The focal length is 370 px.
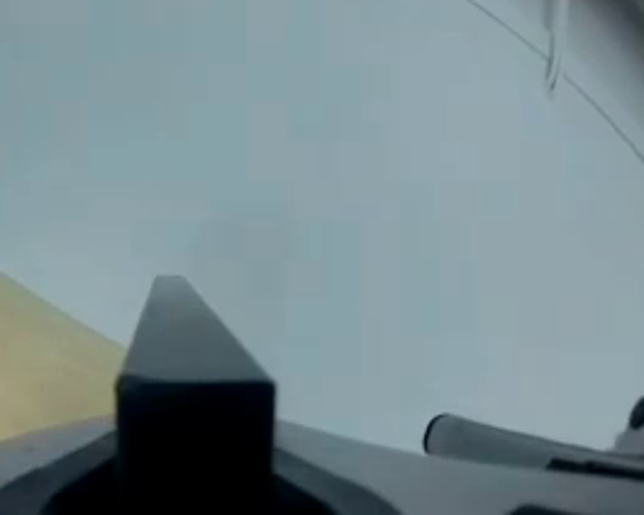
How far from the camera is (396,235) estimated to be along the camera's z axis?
3.219 feet

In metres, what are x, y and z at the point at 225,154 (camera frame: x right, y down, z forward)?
(-0.216, -0.242, 0.828)

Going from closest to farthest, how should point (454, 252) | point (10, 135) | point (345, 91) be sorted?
point (10, 135) → point (345, 91) → point (454, 252)

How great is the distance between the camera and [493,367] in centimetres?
110.8

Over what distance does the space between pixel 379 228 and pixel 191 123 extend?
529mm

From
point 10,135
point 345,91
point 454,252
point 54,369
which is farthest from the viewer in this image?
point 454,252

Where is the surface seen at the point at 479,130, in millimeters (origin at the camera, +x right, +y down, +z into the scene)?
(467, -347, 1077)

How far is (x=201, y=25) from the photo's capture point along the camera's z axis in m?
0.800

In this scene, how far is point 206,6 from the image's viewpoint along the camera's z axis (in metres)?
0.803

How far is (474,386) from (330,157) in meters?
0.752

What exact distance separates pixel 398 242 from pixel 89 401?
0.786m

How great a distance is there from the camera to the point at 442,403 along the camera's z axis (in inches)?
41.36

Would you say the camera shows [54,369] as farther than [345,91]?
No

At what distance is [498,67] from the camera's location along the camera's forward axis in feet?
3.661

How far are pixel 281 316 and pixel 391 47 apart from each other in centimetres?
77.9

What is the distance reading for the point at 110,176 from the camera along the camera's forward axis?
73.4cm

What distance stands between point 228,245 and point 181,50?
50.8 centimetres

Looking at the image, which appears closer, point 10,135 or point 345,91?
point 10,135

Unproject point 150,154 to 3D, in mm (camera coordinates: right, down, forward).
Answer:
(-386, -240, 765)

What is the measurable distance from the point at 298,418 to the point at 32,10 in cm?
129.2

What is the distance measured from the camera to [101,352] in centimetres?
64.1

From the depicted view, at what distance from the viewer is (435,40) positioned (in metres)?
1.034
